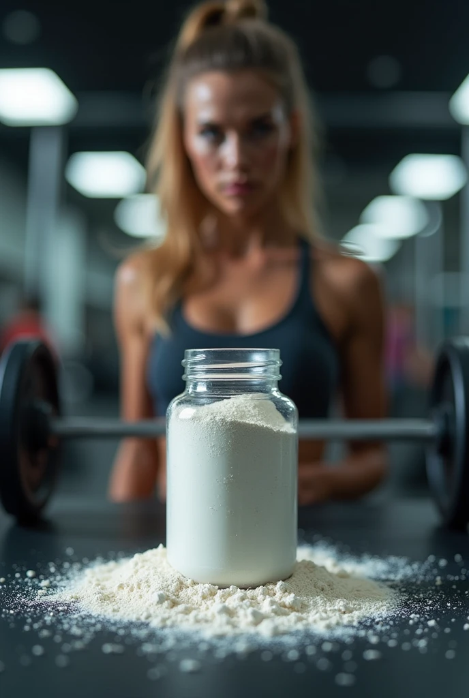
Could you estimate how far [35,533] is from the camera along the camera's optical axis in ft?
2.78

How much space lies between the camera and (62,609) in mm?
556

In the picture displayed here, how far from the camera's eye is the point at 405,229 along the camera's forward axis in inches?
297

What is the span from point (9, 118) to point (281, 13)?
1637mm

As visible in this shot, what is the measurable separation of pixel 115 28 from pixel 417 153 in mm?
2211

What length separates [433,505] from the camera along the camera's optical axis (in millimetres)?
1052

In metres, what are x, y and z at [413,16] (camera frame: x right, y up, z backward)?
(0.77, 1.44, -3.01)

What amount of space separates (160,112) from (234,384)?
0.83 metres

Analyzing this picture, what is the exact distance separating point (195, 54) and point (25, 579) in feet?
2.79

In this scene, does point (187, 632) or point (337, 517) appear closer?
point (187, 632)

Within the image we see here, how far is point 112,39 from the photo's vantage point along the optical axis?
3242 millimetres

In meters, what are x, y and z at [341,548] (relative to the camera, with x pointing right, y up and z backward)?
(0.12, -0.23, -0.79)

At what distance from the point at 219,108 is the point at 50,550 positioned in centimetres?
68

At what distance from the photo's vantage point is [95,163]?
15.6 feet

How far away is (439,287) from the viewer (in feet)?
18.8

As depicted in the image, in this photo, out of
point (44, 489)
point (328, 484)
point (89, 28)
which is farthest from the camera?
point (89, 28)

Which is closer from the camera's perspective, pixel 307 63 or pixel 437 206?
pixel 307 63

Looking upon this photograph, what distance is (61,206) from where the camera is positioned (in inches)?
161

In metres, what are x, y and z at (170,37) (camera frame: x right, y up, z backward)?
(-0.29, 1.41, -3.15)

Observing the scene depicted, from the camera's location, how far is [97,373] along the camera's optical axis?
14.2ft

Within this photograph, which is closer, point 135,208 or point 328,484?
point 328,484

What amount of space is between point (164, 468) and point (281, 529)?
66 centimetres

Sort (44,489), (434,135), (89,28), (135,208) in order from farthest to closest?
1. (135,208)
2. (434,135)
3. (89,28)
4. (44,489)
